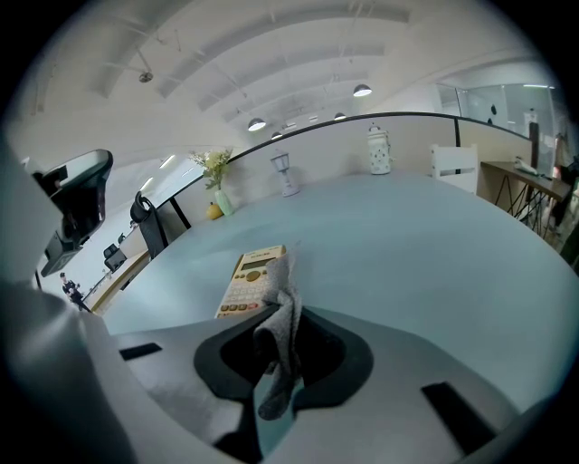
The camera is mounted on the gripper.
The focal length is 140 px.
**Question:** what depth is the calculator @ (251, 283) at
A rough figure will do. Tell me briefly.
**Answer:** About 6 inches from the camera.

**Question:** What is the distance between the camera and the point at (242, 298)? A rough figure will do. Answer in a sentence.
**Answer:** It's about 5 inches away.

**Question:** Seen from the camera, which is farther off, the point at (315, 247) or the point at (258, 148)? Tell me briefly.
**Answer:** The point at (258, 148), by depth.

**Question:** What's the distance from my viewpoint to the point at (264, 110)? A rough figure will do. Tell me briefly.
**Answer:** 152 inches, roughly.

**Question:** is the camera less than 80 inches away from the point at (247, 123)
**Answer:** no

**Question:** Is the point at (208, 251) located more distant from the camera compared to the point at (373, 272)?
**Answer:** yes

